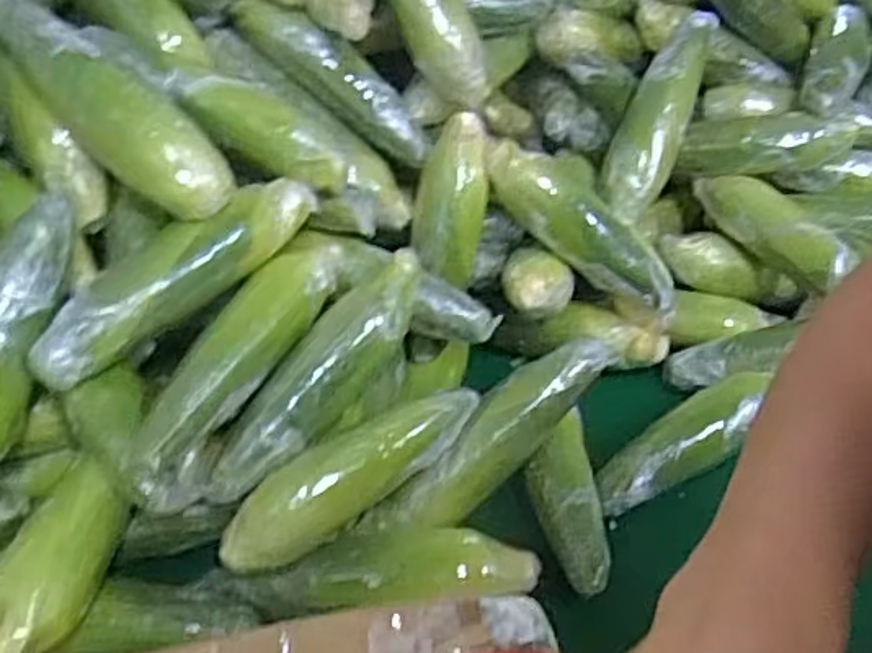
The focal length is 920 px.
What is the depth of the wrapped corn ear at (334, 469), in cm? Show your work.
Endpoints: (222, 563), (471, 390)
Real size ≈ 23.5 cm
Size in pixels = √((471 − 222)² + (563 − 390)²) = 303 px
Depth = focal length × real size ÷ size in pixels = 920 × 23.5 ÷ 303 = 71.4 cm
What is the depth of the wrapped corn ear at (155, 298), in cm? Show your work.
Endpoints: (32, 374), (305, 184)
Real size ≈ 25.4 cm
Size in pixels = √((305 − 32)² + (374 − 184)²) = 333 px
Depth = focal length × real size ÷ size in pixels = 920 × 25.4 ÷ 333 = 70.2 cm
